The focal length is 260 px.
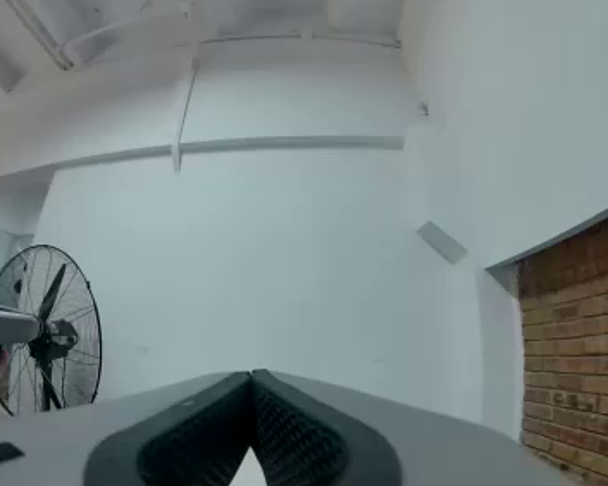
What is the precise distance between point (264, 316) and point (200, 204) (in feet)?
2.301

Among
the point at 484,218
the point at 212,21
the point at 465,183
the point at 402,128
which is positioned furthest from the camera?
the point at 212,21

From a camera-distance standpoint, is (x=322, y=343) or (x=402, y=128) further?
(x=402, y=128)

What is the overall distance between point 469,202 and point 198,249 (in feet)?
4.457

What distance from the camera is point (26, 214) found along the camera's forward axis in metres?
1.473

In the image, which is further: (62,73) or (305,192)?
(62,73)

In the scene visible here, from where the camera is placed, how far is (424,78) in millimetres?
1484

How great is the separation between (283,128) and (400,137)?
67.9 cm

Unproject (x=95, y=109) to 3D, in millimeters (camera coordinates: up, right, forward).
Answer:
(1105, -1627, 1538)

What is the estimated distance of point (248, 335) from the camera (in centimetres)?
112.2

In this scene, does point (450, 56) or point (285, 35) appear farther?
point (285, 35)

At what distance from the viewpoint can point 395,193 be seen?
139.1 centimetres

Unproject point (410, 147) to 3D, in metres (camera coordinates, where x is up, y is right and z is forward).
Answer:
(0.527, 0.605, 1.394)

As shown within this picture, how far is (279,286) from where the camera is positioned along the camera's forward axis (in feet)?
3.951

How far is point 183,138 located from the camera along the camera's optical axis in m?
1.425

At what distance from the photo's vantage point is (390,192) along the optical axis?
1.395 meters

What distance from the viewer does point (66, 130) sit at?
147.5 centimetres

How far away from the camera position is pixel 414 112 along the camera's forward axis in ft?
4.964

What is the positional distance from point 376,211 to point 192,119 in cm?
125.9

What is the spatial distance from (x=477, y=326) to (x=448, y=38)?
4.804 feet

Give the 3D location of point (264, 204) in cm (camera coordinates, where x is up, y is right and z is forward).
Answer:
(20.6, -20.5, 134.7)

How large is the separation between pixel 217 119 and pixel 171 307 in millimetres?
1157

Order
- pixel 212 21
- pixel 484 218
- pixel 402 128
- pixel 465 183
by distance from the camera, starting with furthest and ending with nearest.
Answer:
pixel 212 21 > pixel 402 128 > pixel 465 183 > pixel 484 218
